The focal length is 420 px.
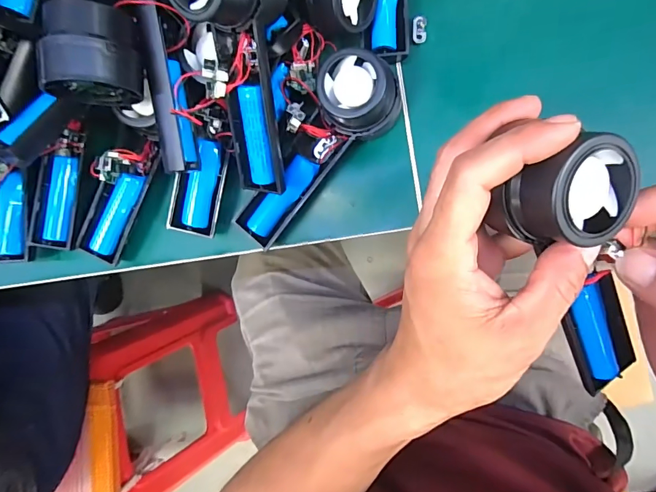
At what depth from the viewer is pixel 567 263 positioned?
0.179 metres

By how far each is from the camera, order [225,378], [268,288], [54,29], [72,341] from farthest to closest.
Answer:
1. [225,378]
2. [72,341]
3. [268,288]
4. [54,29]

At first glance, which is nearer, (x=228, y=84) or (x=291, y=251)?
(x=228, y=84)

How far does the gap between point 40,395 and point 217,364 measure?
415mm

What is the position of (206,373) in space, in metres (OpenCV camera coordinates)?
(-0.257, 0.272, 0.948)

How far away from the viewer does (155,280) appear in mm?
1186

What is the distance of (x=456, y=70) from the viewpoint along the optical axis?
30.4cm

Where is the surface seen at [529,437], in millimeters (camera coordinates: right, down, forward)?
(192, 179, 387)

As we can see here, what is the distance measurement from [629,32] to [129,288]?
3.849 ft

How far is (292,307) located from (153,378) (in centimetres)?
77.1

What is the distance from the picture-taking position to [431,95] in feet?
1.016

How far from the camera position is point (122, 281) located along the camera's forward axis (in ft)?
3.725

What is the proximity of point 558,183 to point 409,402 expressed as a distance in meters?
0.126

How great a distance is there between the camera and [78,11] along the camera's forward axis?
25.3 centimetres

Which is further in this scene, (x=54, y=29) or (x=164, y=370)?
(x=164, y=370)

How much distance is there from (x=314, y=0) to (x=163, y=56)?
106 millimetres

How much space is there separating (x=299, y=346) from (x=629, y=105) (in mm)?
383

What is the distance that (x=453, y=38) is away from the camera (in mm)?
303

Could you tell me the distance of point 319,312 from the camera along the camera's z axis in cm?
49.0

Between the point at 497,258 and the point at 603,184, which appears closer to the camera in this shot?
the point at 603,184

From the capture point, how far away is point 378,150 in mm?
325

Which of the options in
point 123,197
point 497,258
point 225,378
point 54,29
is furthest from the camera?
point 225,378

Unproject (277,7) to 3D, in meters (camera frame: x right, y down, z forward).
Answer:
(-0.030, -0.148, 0.252)
